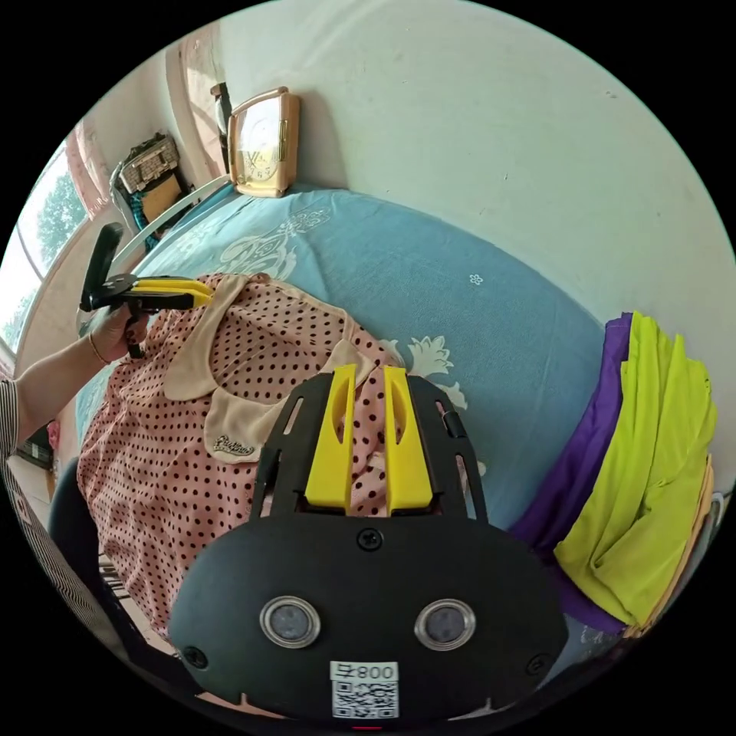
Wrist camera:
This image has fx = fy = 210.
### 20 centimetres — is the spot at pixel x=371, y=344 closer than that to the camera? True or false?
false

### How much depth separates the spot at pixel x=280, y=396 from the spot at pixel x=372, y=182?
18.7 centimetres

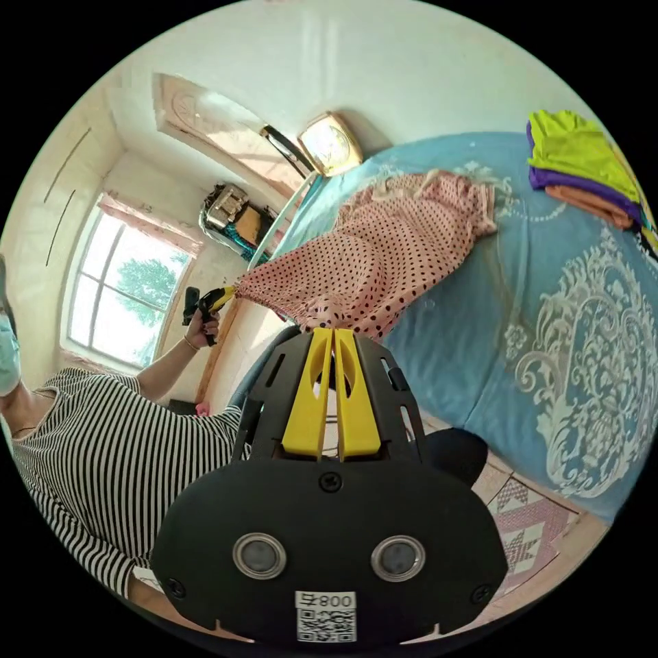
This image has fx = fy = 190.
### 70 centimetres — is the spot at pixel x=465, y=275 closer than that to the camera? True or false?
true

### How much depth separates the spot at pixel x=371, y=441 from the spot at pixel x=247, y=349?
225.6 centimetres

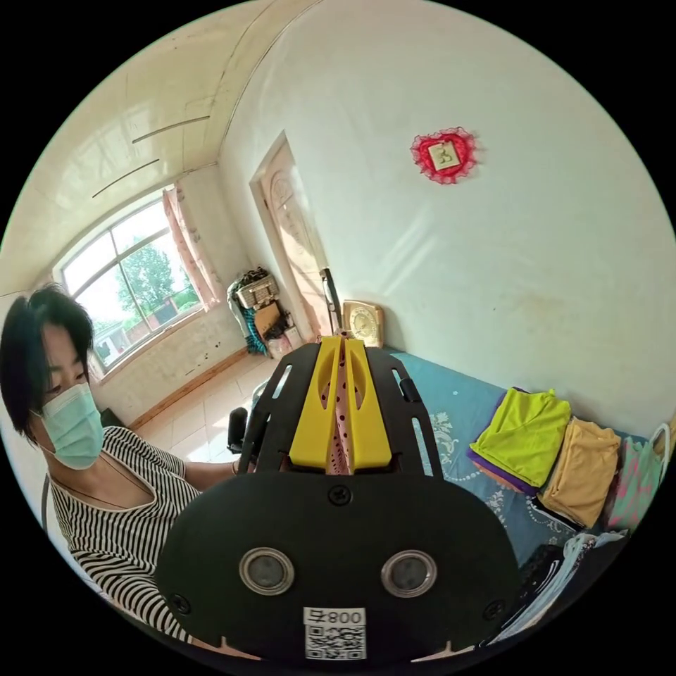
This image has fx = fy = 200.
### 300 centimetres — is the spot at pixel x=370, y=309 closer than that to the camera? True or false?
true

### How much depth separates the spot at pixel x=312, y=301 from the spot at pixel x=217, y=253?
36.8 centimetres

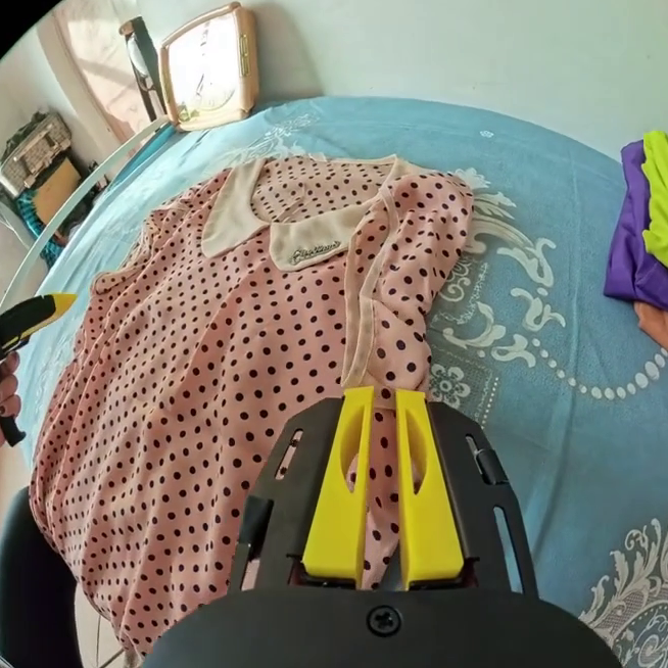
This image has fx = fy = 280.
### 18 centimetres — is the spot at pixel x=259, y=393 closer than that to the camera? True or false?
false

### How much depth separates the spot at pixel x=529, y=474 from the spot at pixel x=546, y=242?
9.9 centimetres

